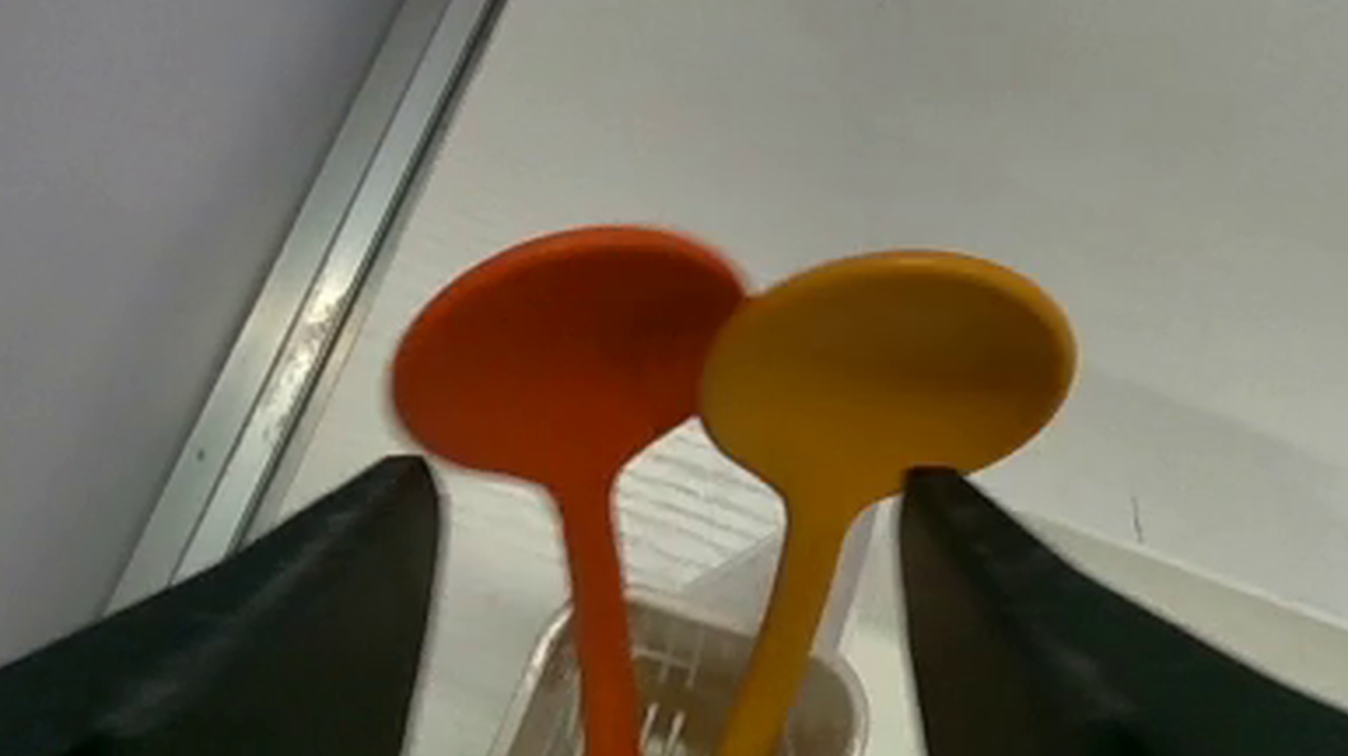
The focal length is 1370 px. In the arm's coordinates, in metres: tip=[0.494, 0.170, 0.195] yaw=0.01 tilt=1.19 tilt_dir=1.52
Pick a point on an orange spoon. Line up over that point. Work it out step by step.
Orange spoon: pixel (547, 365)
Spot straight below the gripper: (591, 632)
Error right in the picture ≈ -0.013 m
Error up in the picture ≈ 0.013 m
Picture right, in the arm's axes = (cos(yaw), sin(yaw)) = (cos(0.01), sin(0.01)) = (1.000, 0.010)
Picture up, in the arm's axes = (-sin(yaw), cos(yaw)) = (-0.010, 1.000)
Move = error right × picture right + error up × picture up = -0.013 × (1.000, 0.010) + 0.013 × (-0.010, 1.000) = (-0.013, 0.013) m
Goal = tip + move = (0.494, 0.170) + (-0.013, 0.013) = (0.481, 0.183) m
Distance to move = √((-0.013)² + 0.013²) = 0.018 m
Lined up to begin with (within 0.02 m)? 0.018 < 0.02, so yes
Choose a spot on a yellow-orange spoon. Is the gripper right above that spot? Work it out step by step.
Yellow-orange spoon: pixel (866, 369)
Spot straight below the gripper: (591, 632)
Error right in the picture ≈ 0.018 m
Error up in the picture ≈ 0.009 m
Picture right, in the arm's axes = (cos(yaw), sin(yaw)) = (cos(0.01), sin(0.01)) = (1.000, 0.010)
Picture up, in the arm's axes = (-sin(yaw), cos(yaw)) = (-0.010, 1.000)
Move = error right × picture right + error up × picture up = 0.018 × (1.000, 0.010) + 0.009 × (-0.010, 1.000) = (0.018, 0.009) m
Goal = tip + move = (0.494, 0.170) + (0.018, 0.009) = (0.512, 0.179) m
Distance to move = √(0.018² + 0.009²) = 0.02012 m
Lined up (within 0.02 m)? 0.02012 ≥ 0.02, so no
